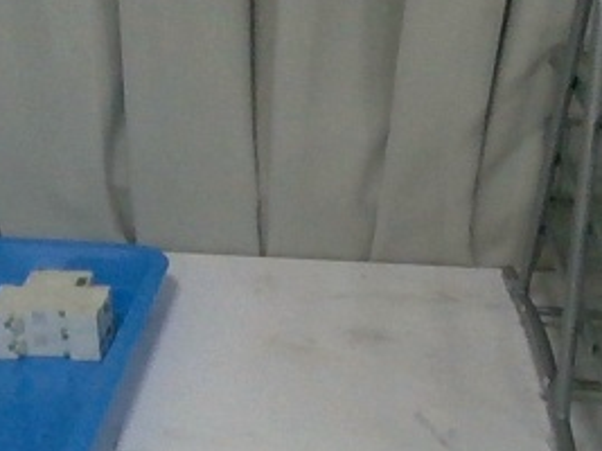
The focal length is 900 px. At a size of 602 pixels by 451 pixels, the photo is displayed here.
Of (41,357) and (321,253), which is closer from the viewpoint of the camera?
(41,357)

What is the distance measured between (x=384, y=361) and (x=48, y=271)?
0.806 ft

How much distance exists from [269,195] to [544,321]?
0.23 m

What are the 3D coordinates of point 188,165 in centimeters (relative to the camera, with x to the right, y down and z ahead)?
(-8.8, -4.5, 71.1)

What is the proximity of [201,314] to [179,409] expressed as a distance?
0.406ft

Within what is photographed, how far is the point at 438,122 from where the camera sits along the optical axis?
67.9 cm

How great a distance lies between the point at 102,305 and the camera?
1.960ft

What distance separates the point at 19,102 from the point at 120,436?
0.961 feet

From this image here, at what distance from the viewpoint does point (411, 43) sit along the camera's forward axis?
25.78 inches

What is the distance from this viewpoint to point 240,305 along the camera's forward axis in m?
0.69

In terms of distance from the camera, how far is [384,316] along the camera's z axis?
681 mm

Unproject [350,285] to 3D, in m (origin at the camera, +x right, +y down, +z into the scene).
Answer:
(0.040, 0.049, 0.726)

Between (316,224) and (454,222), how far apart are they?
0.11 metres

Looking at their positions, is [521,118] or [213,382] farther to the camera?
[521,118]

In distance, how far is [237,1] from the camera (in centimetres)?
65.3

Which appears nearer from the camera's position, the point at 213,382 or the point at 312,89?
the point at 213,382

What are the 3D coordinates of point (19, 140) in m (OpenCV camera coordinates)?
(-0.219, -0.064, 0.713)

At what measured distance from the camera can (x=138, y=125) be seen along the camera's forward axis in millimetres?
695

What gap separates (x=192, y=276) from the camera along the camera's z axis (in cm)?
73.4

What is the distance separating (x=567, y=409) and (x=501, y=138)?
23.9 centimetres

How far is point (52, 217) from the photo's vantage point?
74.4 cm
